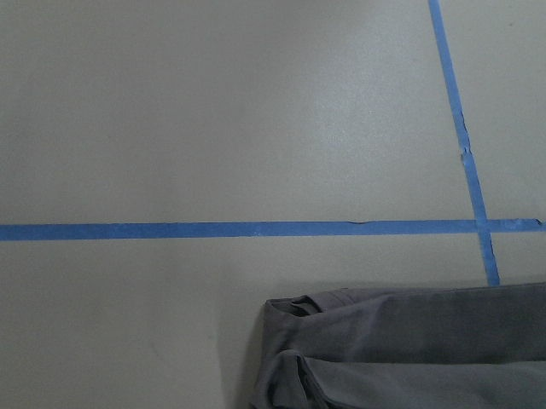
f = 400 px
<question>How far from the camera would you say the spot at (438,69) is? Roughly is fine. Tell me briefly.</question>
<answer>The camera is 33 cm from the spot at (438,69).</answer>
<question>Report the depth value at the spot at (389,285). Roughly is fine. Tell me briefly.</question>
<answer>The spot at (389,285) sits about 27 cm away.</answer>
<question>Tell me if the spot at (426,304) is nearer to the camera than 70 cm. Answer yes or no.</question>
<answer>yes</answer>
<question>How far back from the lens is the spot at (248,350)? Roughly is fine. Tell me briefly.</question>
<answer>It's roughly 24 cm from the lens.</answer>
